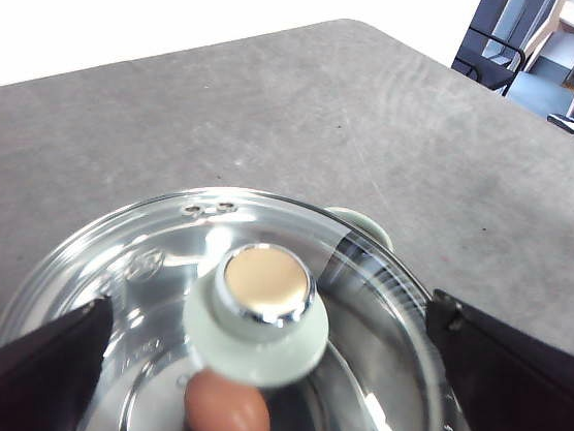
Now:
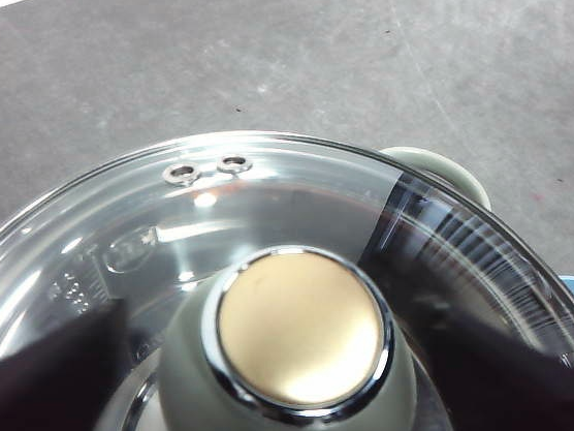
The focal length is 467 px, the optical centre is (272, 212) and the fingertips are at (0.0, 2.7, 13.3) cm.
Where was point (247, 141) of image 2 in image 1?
[234, 194]
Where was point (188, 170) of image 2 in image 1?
[196, 208]
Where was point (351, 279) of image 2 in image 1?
[295, 263]
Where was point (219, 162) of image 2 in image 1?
[216, 205]
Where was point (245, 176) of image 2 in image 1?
[232, 217]
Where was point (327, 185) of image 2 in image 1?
[286, 228]
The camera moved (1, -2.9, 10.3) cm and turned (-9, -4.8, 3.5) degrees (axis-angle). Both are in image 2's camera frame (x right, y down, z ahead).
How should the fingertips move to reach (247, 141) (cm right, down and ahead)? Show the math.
In image 1: (234, 194)
Lens distortion: small
Corrected for the turn = (234, 194) rotated by (9, 4.8, -3.5) degrees = (270, 121)
Parallax in x = 270 − 247 = 23 px
Pixels from centre = 270 − 272 = -2 px
Depth = (focal length × move right − pixels from centre × move ahead) ÷ parallax = (467 × 1 − (-2) × 10.3) ÷ 23 = (467 − (-20.6)) ÷ 23 = 487.6 ÷ 23 = 21.2 cm
Right of the camera = (x − centre x) × depth ÷ focal length = (247 − 272) × 21.2 ÷ 467 = -1.1 cm
Down from the camera = (y − centre y) × depth ÷ focal length = (141 − 212) × 21.2 ÷ 467 = -3.2 cm
Offset = (right, down, depth) − fingertips = (-1.1, -3.2, 21.2) − (0.0, 2.7, 13.3) = (-1.1, -5.9, 7.9) cm
Would closing now pinch that exact spot? no
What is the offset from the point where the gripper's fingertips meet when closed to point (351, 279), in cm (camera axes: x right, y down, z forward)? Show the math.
In image 1: (295, 263)
Lens distortion: small
Corrected for the turn = (295, 263) rotated by (9, 4.8, -3.5) degrees = (335, 187)
Parallax in y = 187 − 279 = -92 px
Pixels from centre = 187 − 212 = -25 px
Depth = (focal length × move down − pixels from centre × move ahead) ÷ parallax = (467 × (-2.9) − (-25) × 10.3) ÷ (-92) = (-1354.3 − (-257.5)) ÷ (-92) = -1096.8 ÷ (-92) = 11.9 cm
Right of the camera = (x − centre x) × depth ÷ focal length = (351 − 272) × 11.9 ÷ 467 = 2.0 cm
Down from the camera = (y − centre y) × depth ÷ focal length = (279 − 212) × 11.9 ÷ 467 = 1.7 cm
Offset = (right, down, depth) − fingertips = (2.0, 1.7, 11.9) − (0.0, 2.7, 13.3) = (2.0, -1.0, -1.4) cm
Would closing now pinch that exact spot? maybe
